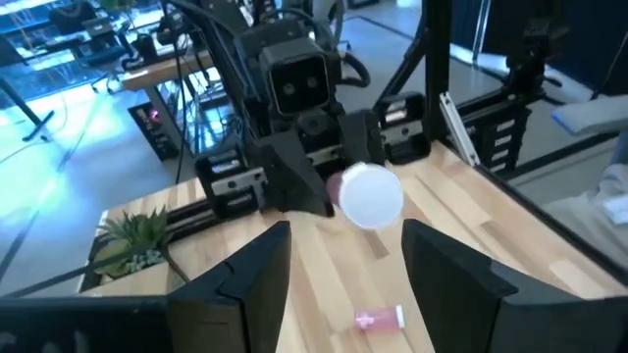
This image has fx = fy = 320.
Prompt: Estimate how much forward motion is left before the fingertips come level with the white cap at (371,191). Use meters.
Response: 0.021 meters

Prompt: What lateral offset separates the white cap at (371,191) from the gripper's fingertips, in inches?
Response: right 0.4 inches

